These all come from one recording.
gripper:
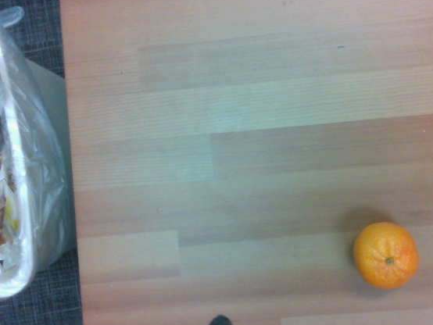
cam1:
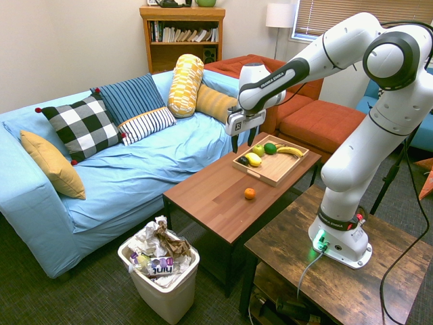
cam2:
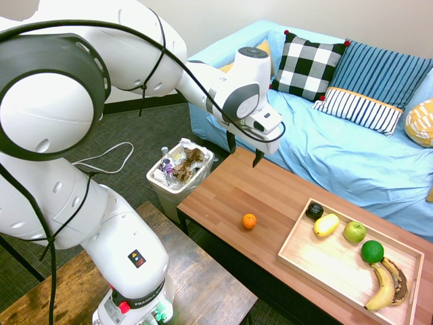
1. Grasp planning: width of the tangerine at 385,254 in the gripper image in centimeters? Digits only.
5.0
